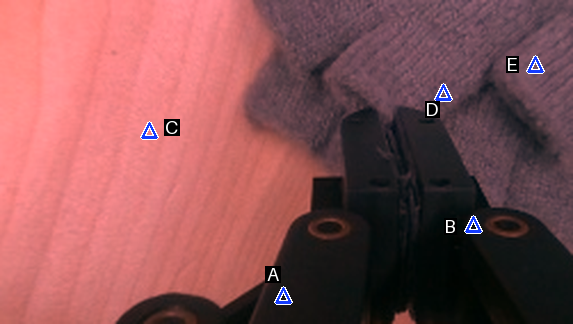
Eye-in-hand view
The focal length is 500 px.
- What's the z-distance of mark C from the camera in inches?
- It's about 5.1 inches away.
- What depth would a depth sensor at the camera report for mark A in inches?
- Estimated at 2.5 inches.
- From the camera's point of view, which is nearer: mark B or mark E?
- That's mark B.
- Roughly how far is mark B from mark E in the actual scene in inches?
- Somewhere around 2.1 inches.
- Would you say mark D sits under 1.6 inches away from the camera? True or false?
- False
